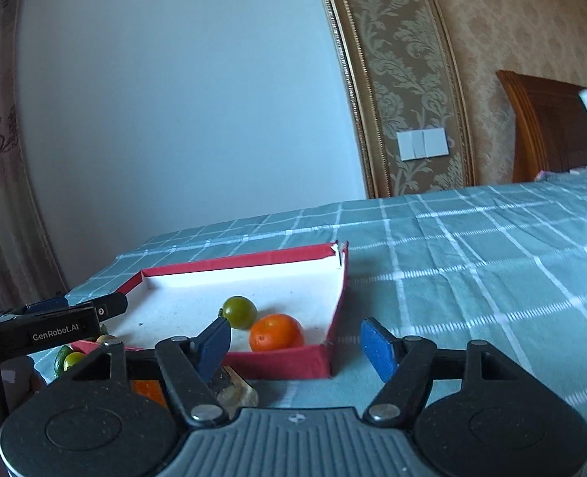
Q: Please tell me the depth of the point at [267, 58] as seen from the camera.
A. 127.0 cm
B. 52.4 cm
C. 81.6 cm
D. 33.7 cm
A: C
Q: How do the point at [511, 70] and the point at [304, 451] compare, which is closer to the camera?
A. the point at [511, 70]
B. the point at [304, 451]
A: B
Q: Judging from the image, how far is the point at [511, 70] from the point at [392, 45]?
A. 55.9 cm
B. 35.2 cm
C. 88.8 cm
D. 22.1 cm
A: A
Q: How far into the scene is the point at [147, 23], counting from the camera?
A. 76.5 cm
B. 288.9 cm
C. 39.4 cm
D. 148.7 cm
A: A
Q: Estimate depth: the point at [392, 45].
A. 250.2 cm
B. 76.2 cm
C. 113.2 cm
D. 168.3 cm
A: B
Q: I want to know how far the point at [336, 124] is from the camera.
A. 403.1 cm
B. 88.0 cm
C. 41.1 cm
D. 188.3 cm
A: B
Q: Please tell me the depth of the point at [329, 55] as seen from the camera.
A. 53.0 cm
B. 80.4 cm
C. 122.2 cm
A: B
